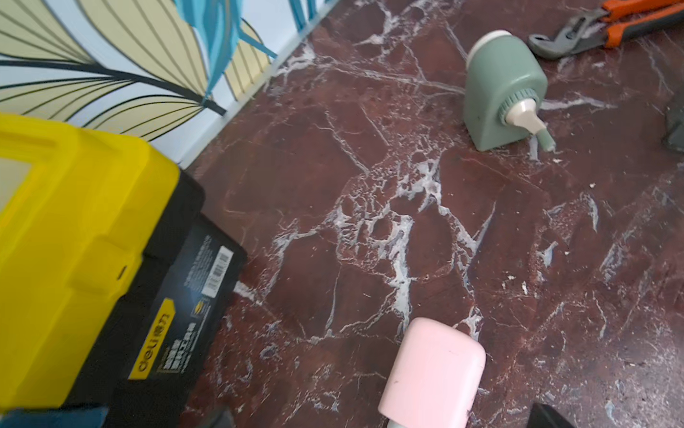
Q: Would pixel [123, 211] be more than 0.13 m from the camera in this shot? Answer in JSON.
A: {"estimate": true}
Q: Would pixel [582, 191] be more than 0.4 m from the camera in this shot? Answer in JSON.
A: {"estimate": false}
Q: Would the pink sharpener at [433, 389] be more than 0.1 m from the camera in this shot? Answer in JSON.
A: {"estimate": true}
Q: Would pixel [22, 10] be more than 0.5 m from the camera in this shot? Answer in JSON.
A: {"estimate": false}
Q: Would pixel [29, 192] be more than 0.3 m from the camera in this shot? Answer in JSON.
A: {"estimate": false}
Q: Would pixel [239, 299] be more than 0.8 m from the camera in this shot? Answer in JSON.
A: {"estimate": false}
